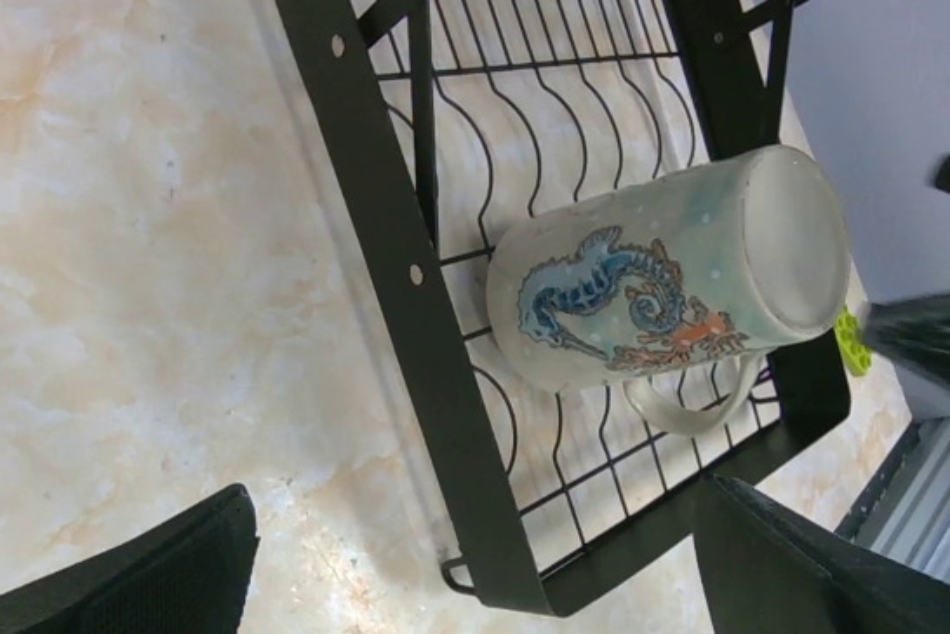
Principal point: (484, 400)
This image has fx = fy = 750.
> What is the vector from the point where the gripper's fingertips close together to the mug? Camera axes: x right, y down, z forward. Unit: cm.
(7.5, -6.8, 13.2)
